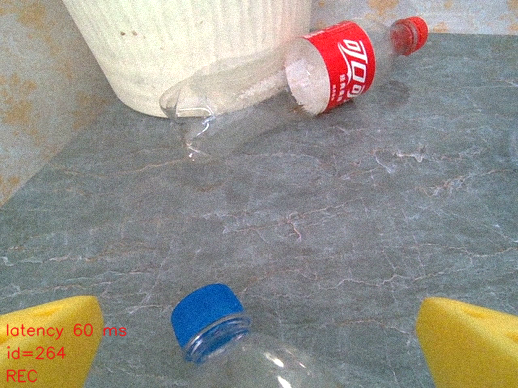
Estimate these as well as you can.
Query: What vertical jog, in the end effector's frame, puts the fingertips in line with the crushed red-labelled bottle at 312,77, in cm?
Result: up 4.7 centimetres
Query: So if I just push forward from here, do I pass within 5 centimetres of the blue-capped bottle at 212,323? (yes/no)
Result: yes
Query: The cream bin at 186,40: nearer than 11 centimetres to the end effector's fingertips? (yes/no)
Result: no
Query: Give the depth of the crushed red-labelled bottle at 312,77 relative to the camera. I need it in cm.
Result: 24.2 centimetres
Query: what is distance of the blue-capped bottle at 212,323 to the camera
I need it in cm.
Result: 12.7 centimetres
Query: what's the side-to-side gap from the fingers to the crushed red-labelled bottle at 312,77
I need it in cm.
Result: right 3.9 centimetres
